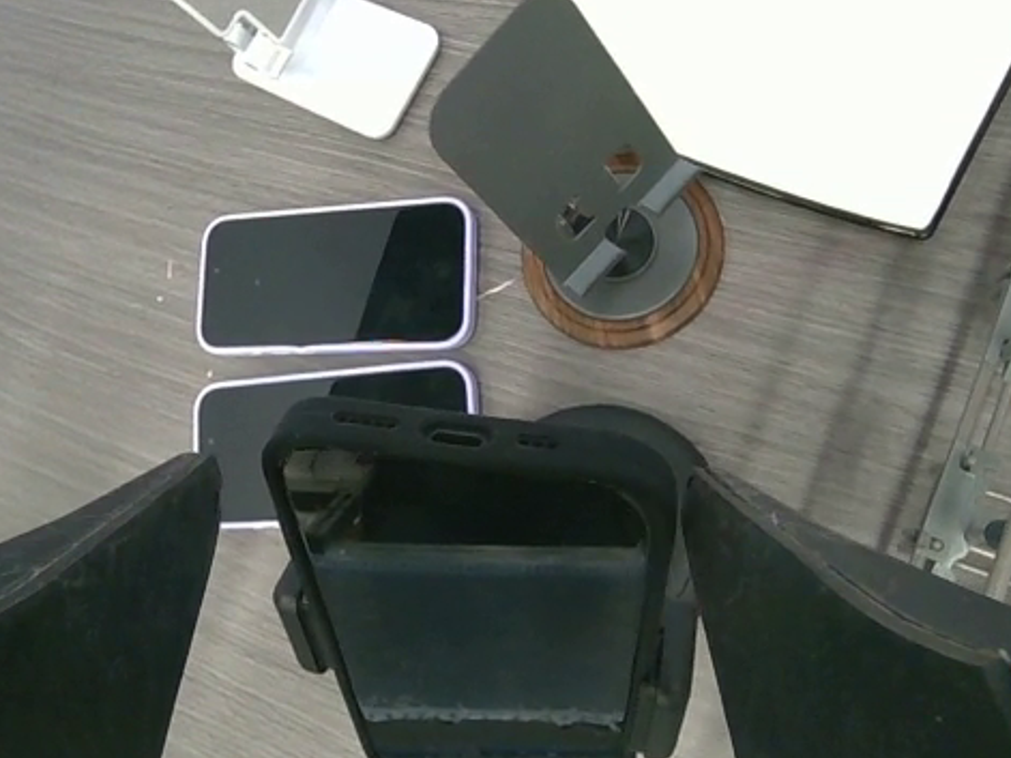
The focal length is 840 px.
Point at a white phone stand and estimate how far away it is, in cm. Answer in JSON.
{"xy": [342, 56], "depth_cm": 44.6}
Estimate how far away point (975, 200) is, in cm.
35.5
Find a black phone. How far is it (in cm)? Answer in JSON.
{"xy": [481, 559], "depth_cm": 16.6}
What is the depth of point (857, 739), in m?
0.08
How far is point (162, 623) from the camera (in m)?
0.12
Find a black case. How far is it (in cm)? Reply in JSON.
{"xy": [408, 432], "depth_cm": 15.0}
